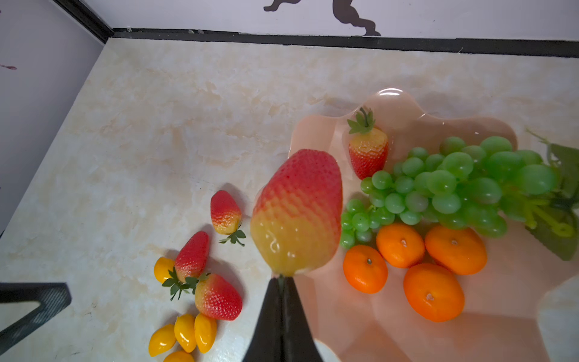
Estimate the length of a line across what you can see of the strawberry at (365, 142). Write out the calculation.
True size ≈ 3.9 cm
Opposite edges: (349, 143), (387, 142)
Size in pixels = √((387 - 349)² + (143 - 142)²) = 38 px
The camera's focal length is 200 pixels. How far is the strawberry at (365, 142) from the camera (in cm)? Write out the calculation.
Depth = focal length · true size / size in pixels = 200 · 3.9 / 38 = 20.5 cm
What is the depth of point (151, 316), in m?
0.279
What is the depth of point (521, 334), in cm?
15.0
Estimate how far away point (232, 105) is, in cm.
35.1
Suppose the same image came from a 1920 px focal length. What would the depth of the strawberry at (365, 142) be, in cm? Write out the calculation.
Depth = focal length · true size / size in pixels = 1920 · 3.9 / 38 = 197.1 cm
